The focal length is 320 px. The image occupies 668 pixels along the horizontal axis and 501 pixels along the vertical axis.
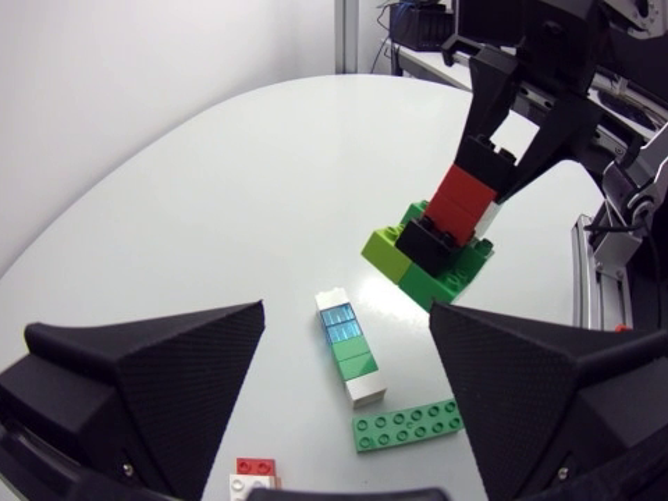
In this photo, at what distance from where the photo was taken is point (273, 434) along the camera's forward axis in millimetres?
252

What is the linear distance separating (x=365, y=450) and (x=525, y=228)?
37.4 cm

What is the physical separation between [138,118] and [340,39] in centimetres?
63.6

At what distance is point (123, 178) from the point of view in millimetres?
543

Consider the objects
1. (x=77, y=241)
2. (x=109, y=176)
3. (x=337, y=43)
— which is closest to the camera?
(x=77, y=241)

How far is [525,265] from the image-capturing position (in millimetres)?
366

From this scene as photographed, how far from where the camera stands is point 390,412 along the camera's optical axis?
0.806 feet

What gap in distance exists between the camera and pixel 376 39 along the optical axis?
130.9 cm

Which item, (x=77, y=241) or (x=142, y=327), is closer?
(x=142, y=327)

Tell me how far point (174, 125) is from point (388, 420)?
0.801 m

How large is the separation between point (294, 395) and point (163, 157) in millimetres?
554

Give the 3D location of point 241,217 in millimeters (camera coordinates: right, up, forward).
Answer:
(-135, 46, 445)

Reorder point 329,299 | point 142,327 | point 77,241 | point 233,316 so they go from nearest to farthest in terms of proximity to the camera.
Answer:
point 142,327 → point 233,316 → point 329,299 → point 77,241

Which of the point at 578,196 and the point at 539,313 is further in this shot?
the point at 578,196

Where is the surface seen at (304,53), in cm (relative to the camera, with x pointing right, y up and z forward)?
(-11.7, 72.5, 100.6)

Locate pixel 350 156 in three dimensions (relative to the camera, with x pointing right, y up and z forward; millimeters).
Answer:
(28, 166, 543)

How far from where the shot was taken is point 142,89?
1.860ft

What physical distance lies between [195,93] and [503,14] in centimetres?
119.0

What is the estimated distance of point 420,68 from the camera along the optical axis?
3.685 ft

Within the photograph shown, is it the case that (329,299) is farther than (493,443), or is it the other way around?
(329,299)

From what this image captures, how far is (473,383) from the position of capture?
0.257 feet

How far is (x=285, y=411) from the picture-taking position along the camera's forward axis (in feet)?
0.878

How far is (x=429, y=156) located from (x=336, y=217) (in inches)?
9.25
